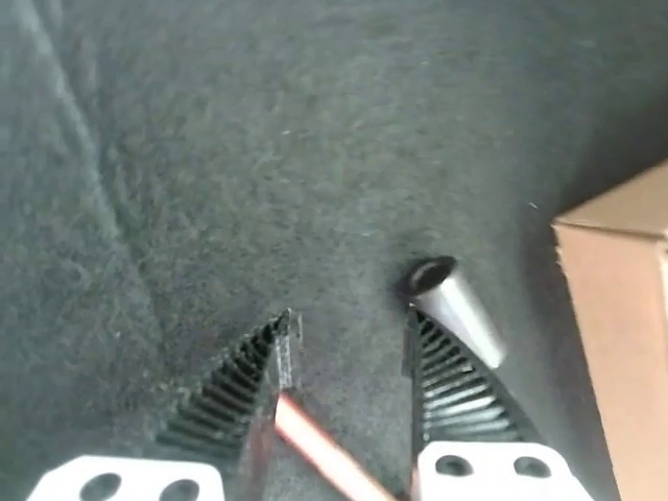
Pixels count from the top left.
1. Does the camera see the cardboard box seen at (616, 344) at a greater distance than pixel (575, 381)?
no
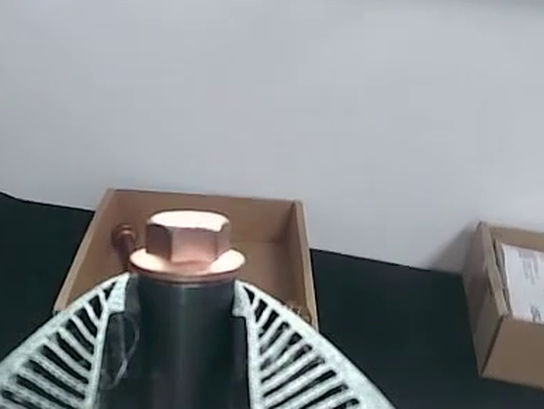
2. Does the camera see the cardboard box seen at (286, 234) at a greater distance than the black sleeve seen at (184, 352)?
yes
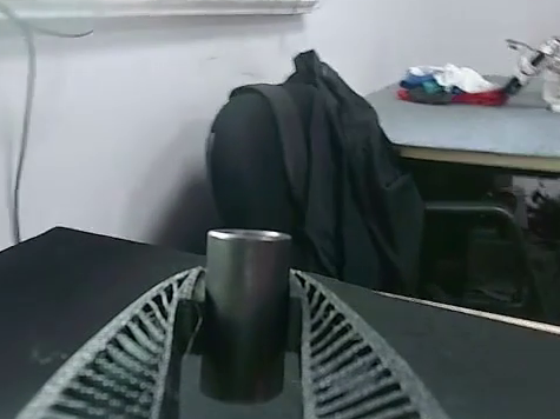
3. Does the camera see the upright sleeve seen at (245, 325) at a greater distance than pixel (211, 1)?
no
